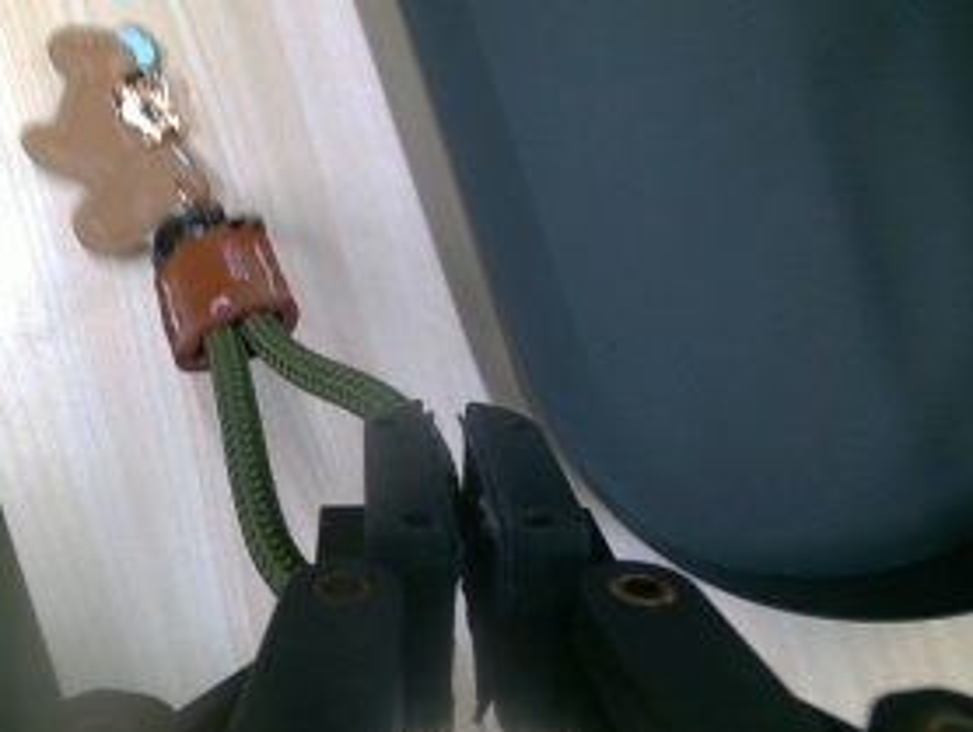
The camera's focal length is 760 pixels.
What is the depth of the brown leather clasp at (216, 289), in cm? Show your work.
Physical span ≈ 2.8 cm
Edge pixels: (161, 313), (277, 265)
Span in the image = √((277 - 161)² + (313 - 265)²) = 126 px
Depth = focal length · physical span / span in the image = 760 · 2.8 / 126 = 16.9 cm
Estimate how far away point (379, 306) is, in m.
0.192
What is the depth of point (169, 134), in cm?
19.0
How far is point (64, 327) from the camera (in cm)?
19.8
